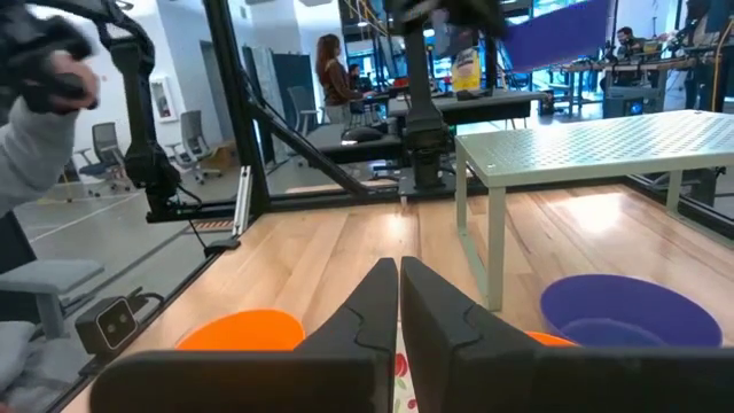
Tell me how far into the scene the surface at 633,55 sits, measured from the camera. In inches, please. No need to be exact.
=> 136in
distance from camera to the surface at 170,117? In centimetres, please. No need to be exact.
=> 371cm
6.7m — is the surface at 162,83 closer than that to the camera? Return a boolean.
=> true
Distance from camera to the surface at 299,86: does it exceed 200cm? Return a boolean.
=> true
